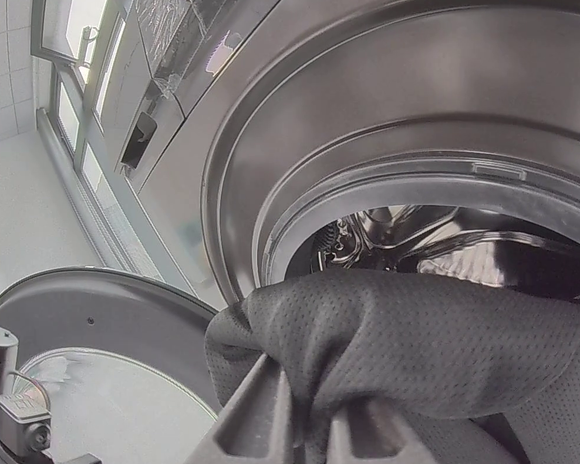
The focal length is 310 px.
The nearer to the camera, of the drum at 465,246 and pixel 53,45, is the drum at 465,246.
